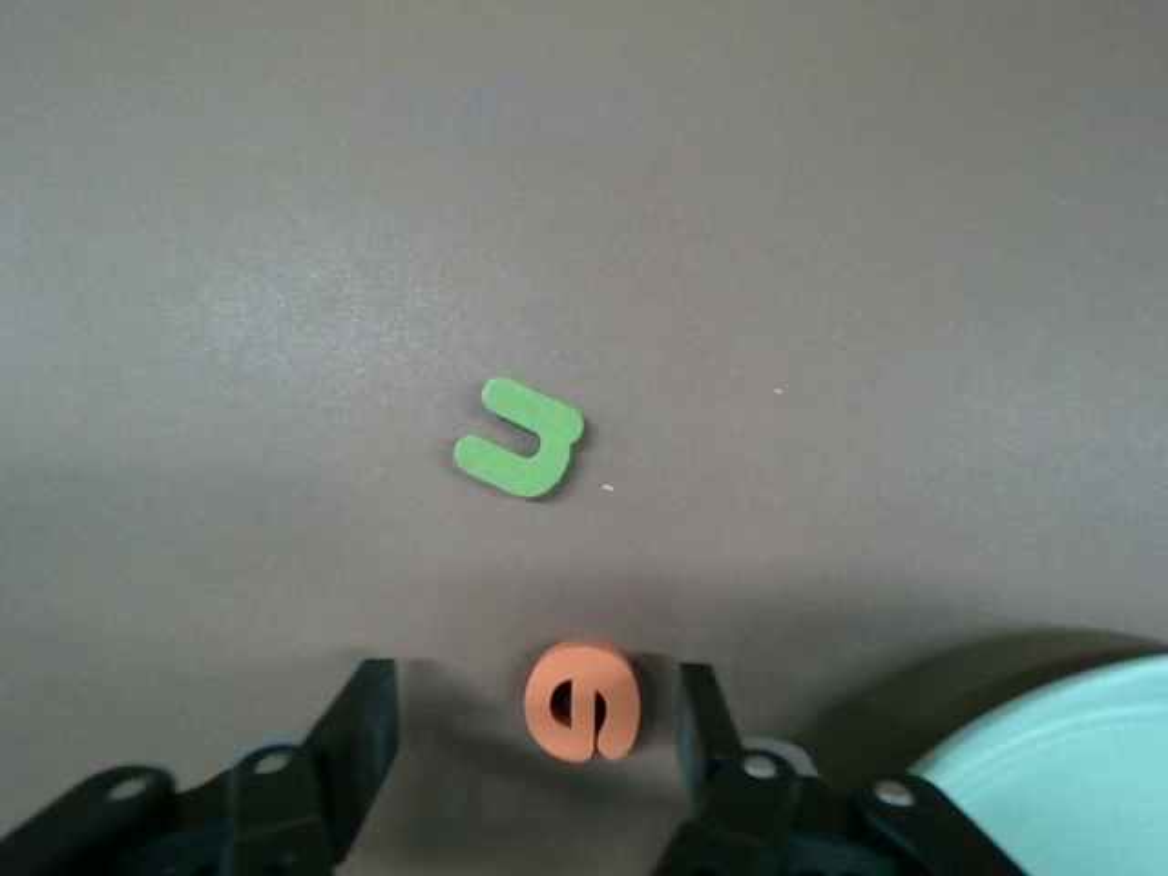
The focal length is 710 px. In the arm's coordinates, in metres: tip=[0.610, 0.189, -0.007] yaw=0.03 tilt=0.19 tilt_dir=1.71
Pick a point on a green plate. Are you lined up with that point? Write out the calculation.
Green plate: pixel (1059, 769)
Where the gripper would land: (542, 697)
Gap right in the picture: about 0.112 m
Gap up in the picture: about -0.013 m
Picture right, in the arm's axes = (cos(yaw), sin(yaw)) = (cos(0.03), sin(0.03)) = (1.000, 0.030)
Picture up, in the arm's axes = (-sin(yaw), cos(yaw)) = (-0.030, 1.000)
Move = gap right * picture right + gap up * picture up = 0.112 * (1.000, 0.030) + (-0.013) * (-0.030, 1.000) = (0.112, -0.010) m
Target = tip + move = (0.610, 0.189) + (0.112, -0.010) = (0.722, 0.179) m
Length of the move = sqrt(0.112^2 + (-0.010)^2) = 0.112 m
Lined up (within 0.02 m)? 0.112 >= 0.02, so no
